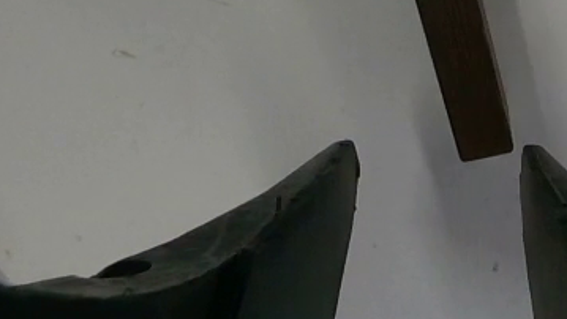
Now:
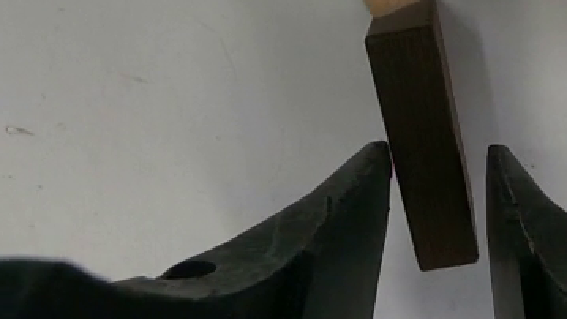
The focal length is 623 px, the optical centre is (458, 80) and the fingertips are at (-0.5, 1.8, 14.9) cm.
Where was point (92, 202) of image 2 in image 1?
[183, 120]
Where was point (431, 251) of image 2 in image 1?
[471, 142]
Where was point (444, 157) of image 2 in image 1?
[477, 52]
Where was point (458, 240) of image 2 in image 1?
[496, 129]
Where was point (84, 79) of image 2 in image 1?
[178, 5]
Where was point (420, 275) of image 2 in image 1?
[462, 166]
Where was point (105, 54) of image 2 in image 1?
out of view
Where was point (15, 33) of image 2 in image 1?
out of view
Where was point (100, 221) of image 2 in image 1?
[190, 138]
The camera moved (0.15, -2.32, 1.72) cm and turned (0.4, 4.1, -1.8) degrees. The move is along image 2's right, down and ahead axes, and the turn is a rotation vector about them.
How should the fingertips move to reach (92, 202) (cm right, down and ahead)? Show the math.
In image 1: (183, 120)
Lens distortion: small
Corrected for the turn = (183, 120) rotated by (-0.4, -4.1, 1.8) degrees = (127, 116)
Disparity in y = 116 - 202 = -86 px
Pixels from centre = 116 - 80 = 36 px
Depth = (focal length · move down - pixels from centre · move ahead) / disparity = (623 · (-2.32) - 36 · 1.72) / (-86) = (-1445.36 - 61.92) / (-86) = -1507.28 / (-86) = 17.5 cm
Right of the camera ≈ -10.4 cm
Down from the camera ≈ 3.5 cm
Offset = (right, down, depth) - fingertips = (-10.4, 3.5, 17.5) - (-0.5, 1.8, 14.9) = (-9.9, 1.7, 2.6) cm
Between the fingers? no
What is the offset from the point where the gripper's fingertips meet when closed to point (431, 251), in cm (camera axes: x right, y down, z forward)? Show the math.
In image 1: (471, 142)
Lens distortion: small
Corrected for the turn = (471, 142) rotated by (-0.4, -4.1, 1.8) degrees = (424, 146)
Disparity in y = 146 - 251 = -105 px
Pixels from centre = 146 - 80 = 66 px
Depth = (focal length · move down - pixels from centre · move ahead) / disparity = (623 · (-2.32) - 66 · 1.72) / (-105) = (-1445.36 - 113.52) / (-105) = -1558.88 / (-105) = 14.8 cm
Right of the camera = (x - centre x) · depth / focal length = (431 - 458) · 14.8 / 623 = -0.6 cm
Down from the camera = (y - centre y) · depth / focal length = (251 - 80) · 14.8 / 623 = 4.1 cm
Offset = (right, down, depth) - fingertips = (-0.6, 4.1, 14.8) - (-0.5, 1.8, 14.9) = (-0.1, 2.3, -0.1) cm
Between the fingers? maybe
